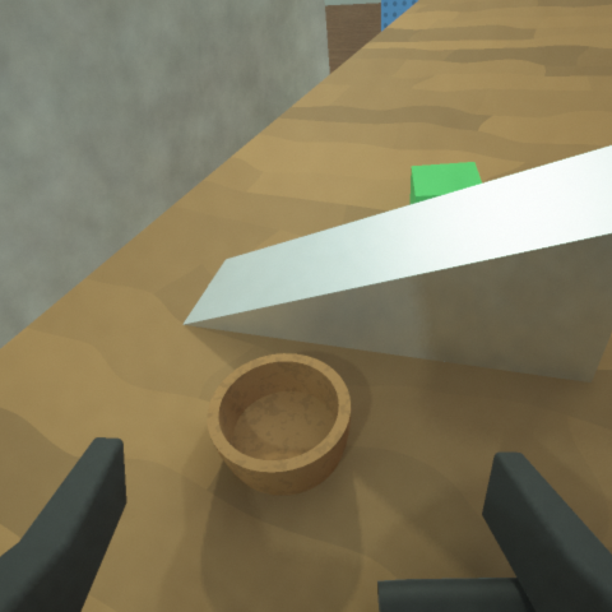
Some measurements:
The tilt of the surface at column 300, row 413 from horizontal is 0°.
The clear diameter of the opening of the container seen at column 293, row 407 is 3.3 cm.
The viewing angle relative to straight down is 49°.
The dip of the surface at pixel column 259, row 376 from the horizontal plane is 85°.
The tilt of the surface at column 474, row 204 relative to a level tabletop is 22°.
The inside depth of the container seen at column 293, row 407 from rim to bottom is 1.2 cm.
